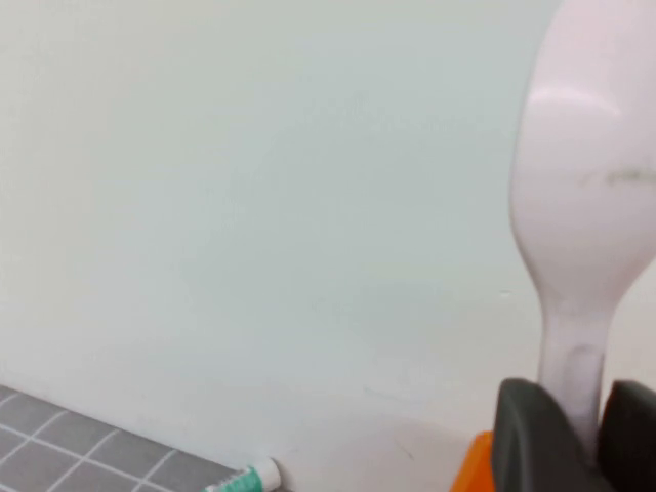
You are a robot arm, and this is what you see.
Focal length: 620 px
> Okay, how far behind pixel <331, 212> does the tube seen at <246, 478> sit?
approx. 8.3 cm
> Estimate the extra distance from the camera to pixel <262, 322> compared with pixel <381, 49>.
approx. 8.9 cm
> What's the spatial distance between the tube seen at <246, 478> and pixel <331, 212>?
approx. 18.5 cm
> Please tell me the depth of pixel <94, 181> as seen from the camera.
approx. 36.1 cm
> what depth is pixel <567, 425> at
approx. 9.8 cm
> Estimate depth: pixel <154, 27>.
approx. 30.3 cm
> Can you tell if pixel <386, 39> is more than 10 cm away from the camera? (Y/N)
Y
> So how far is pixel <381, 49> from pixel <567, 425>?
approx. 19.8 cm
